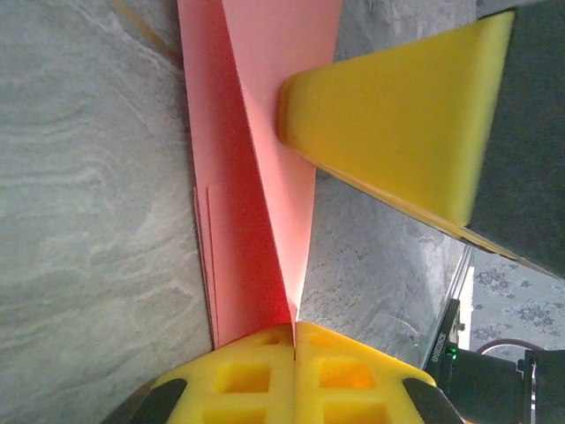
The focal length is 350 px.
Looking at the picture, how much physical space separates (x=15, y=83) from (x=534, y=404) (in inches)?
14.49

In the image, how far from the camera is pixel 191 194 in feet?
0.240

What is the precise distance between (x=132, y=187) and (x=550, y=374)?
35.0 centimetres

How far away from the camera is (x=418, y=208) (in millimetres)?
64

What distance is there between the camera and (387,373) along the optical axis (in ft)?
0.210

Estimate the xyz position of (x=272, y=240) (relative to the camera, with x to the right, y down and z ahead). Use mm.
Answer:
(-4, 7, 87)

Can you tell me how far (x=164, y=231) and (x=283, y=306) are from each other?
0.130 ft

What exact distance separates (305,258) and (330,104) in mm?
54

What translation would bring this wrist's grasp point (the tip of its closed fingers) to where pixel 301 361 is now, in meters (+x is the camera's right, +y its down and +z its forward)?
(0.002, -0.005, -0.024)

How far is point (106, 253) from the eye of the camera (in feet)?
0.192

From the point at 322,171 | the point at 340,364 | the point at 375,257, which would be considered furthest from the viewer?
the point at 375,257

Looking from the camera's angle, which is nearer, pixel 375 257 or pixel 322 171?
pixel 322 171

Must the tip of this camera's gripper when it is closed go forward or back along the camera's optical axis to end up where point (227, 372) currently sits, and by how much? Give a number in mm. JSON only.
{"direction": "back", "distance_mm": 22}

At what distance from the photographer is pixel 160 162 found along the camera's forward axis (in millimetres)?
66

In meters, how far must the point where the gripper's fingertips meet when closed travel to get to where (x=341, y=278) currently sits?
0.052

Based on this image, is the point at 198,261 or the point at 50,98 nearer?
the point at 50,98

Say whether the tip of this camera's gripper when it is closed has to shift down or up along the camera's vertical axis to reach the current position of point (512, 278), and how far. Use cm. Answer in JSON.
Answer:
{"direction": "down", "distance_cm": 7.3}

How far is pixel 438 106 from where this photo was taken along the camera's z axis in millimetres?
58

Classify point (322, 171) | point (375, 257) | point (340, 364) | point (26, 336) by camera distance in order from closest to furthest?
point (26, 336), point (340, 364), point (322, 171), point (375, 257)

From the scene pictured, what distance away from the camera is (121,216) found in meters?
0.060

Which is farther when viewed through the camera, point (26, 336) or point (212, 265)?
point (212, 265)

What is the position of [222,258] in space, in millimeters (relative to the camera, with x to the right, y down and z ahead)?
(-15, 10, 79)

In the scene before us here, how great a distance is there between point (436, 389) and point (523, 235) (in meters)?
0.032

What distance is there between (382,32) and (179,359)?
0.160 meters

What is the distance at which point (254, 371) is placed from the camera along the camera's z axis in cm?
7.1

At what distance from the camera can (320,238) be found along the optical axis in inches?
4.82

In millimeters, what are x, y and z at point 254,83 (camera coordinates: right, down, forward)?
(-7, -29, 77)
